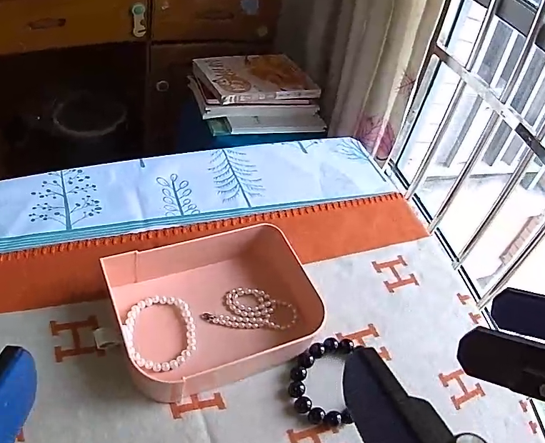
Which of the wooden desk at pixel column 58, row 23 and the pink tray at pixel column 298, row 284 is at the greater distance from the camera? The wooden desk
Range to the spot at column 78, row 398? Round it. Approx. 32 cm
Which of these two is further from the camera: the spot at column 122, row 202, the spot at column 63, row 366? The spot at column 122, row 202
